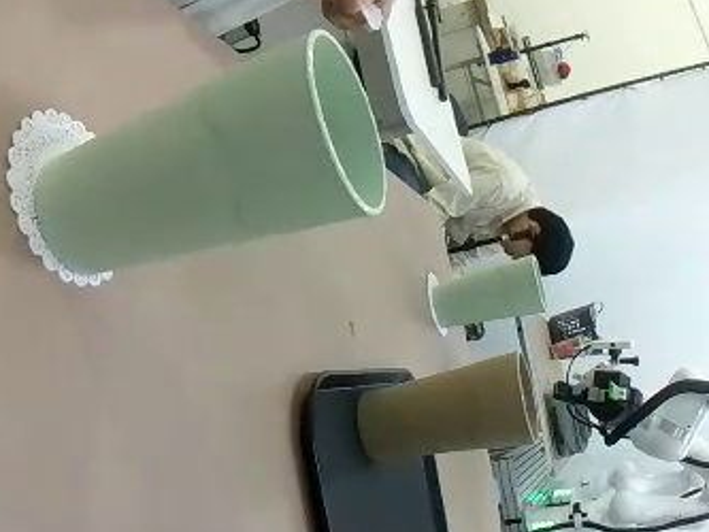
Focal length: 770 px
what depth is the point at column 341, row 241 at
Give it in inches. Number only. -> 31.3
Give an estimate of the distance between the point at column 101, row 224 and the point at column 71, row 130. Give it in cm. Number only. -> 8.5
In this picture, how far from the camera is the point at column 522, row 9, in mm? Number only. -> 4946
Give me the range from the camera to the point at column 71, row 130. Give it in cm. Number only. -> 40.4
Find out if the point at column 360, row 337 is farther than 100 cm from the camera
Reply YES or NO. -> NO
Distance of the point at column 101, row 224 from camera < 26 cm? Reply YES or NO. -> NO
